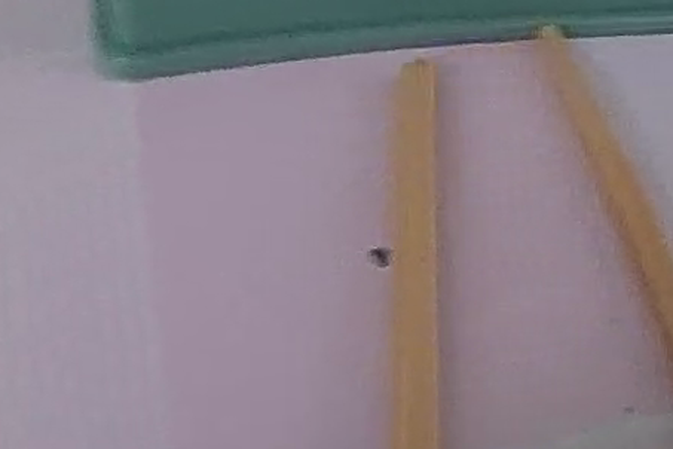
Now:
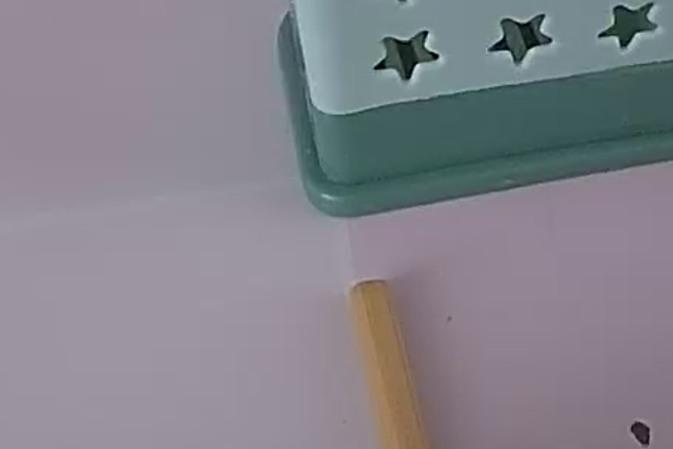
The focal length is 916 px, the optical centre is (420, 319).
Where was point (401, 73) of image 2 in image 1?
out of view
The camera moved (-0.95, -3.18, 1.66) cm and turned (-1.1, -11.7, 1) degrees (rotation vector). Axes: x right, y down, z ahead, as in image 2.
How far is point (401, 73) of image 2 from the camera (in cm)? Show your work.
Same point in image 1: out of view, so can't triangulate
Estimated depth ≈ 14.0 cm
